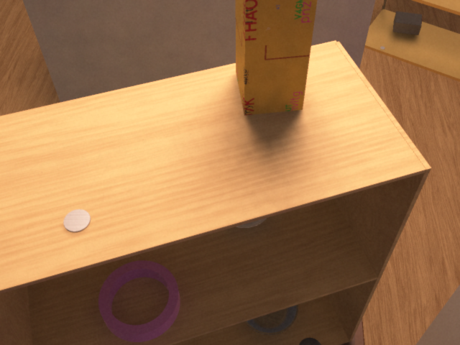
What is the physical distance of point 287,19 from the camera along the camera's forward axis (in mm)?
470

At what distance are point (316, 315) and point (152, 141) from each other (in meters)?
0.508

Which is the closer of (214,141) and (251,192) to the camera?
(251,192)

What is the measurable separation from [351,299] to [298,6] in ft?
1.648

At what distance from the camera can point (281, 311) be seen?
89.9cm

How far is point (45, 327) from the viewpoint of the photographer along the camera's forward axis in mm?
655

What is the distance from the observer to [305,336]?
876 millimetres

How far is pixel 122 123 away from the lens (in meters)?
0.556

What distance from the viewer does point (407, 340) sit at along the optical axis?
5.145ft

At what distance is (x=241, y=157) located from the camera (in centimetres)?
52.5

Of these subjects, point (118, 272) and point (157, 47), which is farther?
point (157, 47)

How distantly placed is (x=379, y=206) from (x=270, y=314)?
350mm

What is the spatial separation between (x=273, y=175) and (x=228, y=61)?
2.145 ft

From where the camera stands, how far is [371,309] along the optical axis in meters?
1.630

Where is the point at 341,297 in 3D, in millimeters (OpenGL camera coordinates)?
(182, -204, -851)

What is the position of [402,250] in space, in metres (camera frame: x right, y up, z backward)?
(0.578, -0.262, -1.758)
